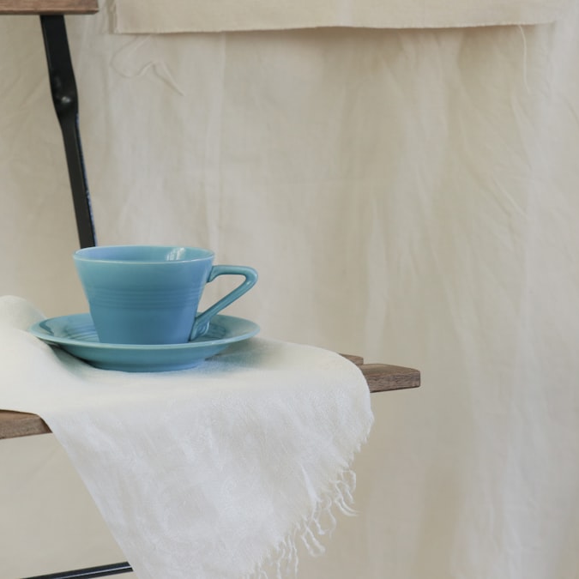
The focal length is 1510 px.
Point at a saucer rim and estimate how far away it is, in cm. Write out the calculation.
Location: (147, 347)
Endpoints: (31, 333), (260, 328)
Apparent span = sqrt((260 - 31)^2 + (333 - 328)^2) = 229 px
Actual span: about 15.4 cm
Distance from the camera = focal length * actual span / apparent span = 1510 * 15.4 / 229 = 101.5 cm
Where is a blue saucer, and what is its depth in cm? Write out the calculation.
Location: (141, 355)
Endpoints: (30, 331), (254, 334)
Apparent span = sqrt((254 - 30)^2 + (334 - 331)^2) = 224 px
Actual span: about 14.6 cm
Distance from the camera = focal length * actual span / apparent span = 1510 * 14.6 / 224 = 98.4 cm
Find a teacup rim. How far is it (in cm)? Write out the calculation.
Location: (84, 253)
Endpoints: (75, 253), (214, 253)
Apparent span = 214 - 75 = 139 px
Actual span: about 9.3 cm
Distance from the camera = focal length * actual span / apparent span = 1510 * 9.3 / 139 = 101.0 cm
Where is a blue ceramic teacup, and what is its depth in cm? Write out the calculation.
Location: (152, 290)
Endpoints: (85, 290), (250, 288)
Apparent span = sqrt((250 - 85)^2 + (290 - 288)^2) = 165 px
Actual span: about 10.8 cm
Distance from the camera = focal length * actual span / apparent span = 1510 * 10.8 / 165 = 98.8 cm
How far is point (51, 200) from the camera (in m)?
1.410
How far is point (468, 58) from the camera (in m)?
1.358
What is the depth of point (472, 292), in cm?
138.1
